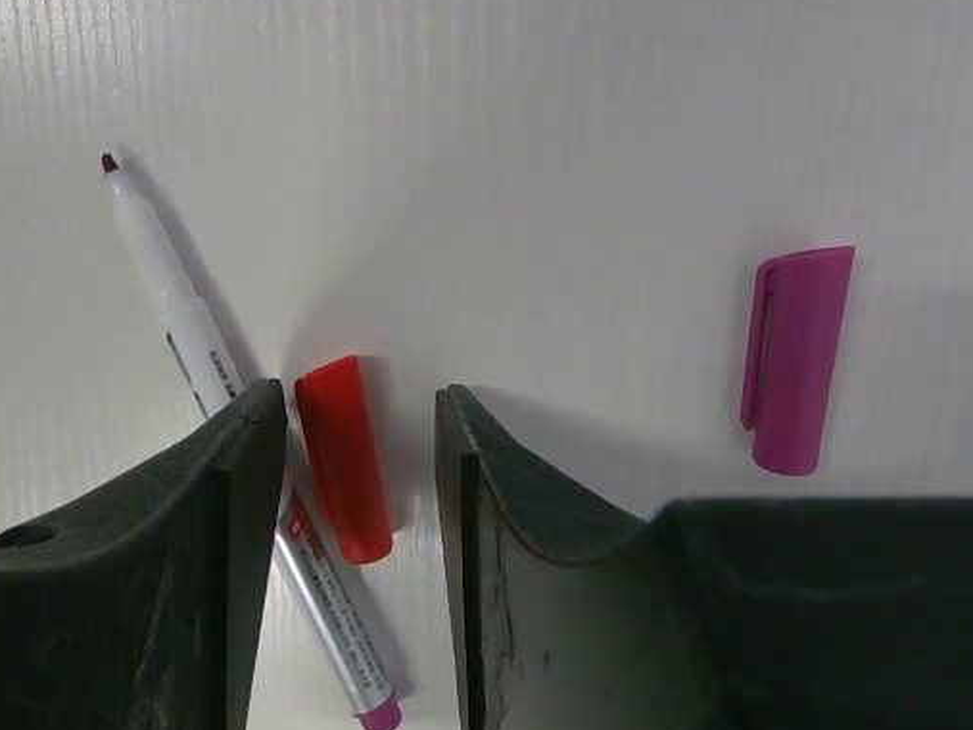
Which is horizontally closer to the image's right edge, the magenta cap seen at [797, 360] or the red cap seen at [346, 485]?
the magenta cap
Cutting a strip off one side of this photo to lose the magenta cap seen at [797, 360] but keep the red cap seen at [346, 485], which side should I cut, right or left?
right
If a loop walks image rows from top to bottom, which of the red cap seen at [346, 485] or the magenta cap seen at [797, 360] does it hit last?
the red cap
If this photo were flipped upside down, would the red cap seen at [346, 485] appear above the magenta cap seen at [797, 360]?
yes
